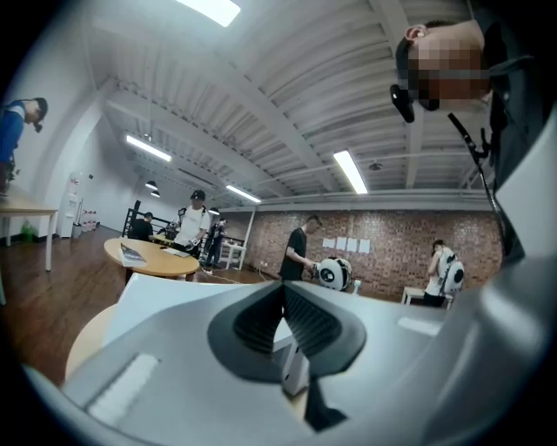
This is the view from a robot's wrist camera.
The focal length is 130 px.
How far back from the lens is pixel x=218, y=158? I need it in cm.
237.0 cm
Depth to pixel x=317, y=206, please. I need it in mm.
3475 mm
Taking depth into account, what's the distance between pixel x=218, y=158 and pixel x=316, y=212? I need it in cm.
269.5 cm
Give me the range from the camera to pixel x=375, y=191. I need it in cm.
221.2 cm
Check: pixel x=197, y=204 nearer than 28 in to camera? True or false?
false
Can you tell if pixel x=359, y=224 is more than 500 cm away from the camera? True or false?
false
